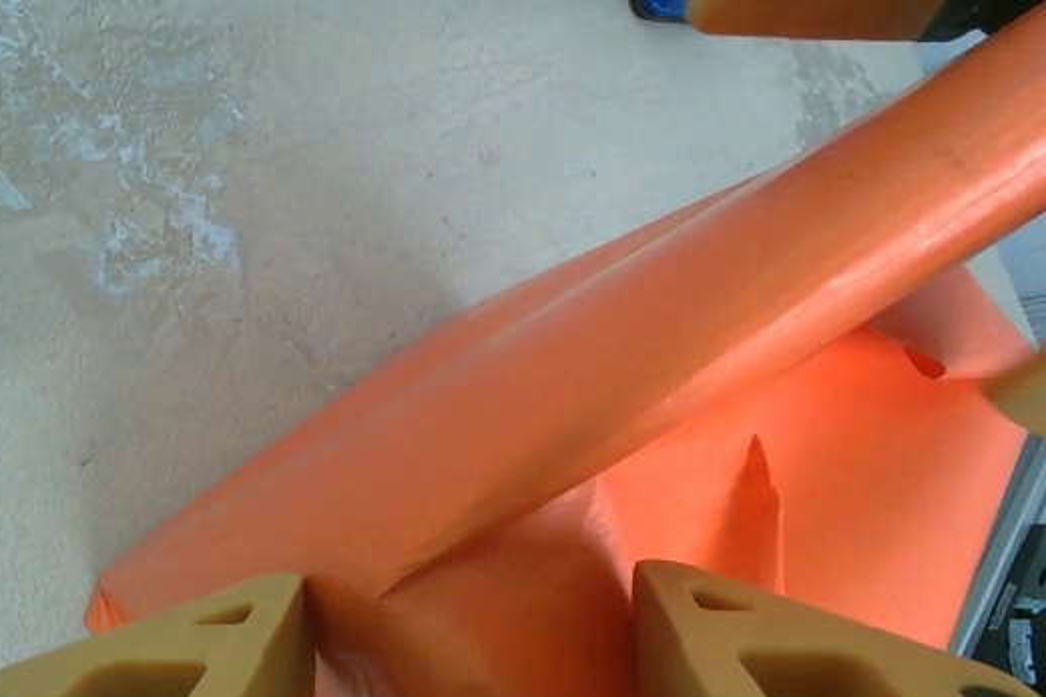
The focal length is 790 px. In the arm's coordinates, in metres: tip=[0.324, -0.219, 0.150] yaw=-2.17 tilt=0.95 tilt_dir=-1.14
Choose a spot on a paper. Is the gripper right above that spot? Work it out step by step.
Paper: pixel (629, 362)
Going straight down, the gripper lands at: (466, 602)
Gap right in the picture ≈ -0.001 m
Gap up in the picture ≈ 0.023 m
Picture right, in the arm's axes = (cos(yaw), sin(yaw)) = (cos(-2.17), sin(-2.17)) = (-0.564, -0.826)
Picture up, in the arm's axes = (-sin(yaw), cos(yaw)) = (0.826, -0.564)
Move = gap right · picture right + gap up · picture up = -0.001 · (-0.564, -0.826) + 0.023 · (0.826, -0.564) = (0.020, -0.012) m
New position = tip + move = (0.324, -0.219) + (0.020, -0.012) = (0.344, -0.231) m
Length of the move = √(0.020² + (-0.012)²) = 0.023 m
Lined up (within 0.02 m)? 0.023 ≥ 0.02, so no
